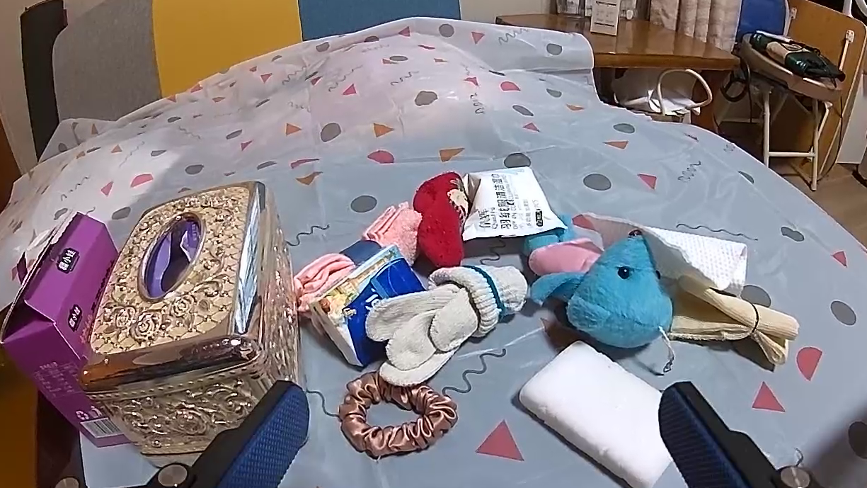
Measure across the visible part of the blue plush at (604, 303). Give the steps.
Actual size ≈ 5.6 cm
Opposite edges: (589, 270), (624, 347)
Size in the image = sqrt((624 - 589)^2 + (347 - 270)^2) = 85 px
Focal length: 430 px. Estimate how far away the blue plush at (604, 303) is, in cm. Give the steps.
Depth = focal length * actual size / size in the image = 430 * 5.6 / 85 = 28.3 cm
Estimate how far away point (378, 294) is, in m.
0.292
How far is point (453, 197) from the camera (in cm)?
37.2
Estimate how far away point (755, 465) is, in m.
0.065
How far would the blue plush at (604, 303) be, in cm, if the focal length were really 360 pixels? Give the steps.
Depth = focal length * actual size / size in the image = 360 * 5.6 / 85 = 23.7 cm
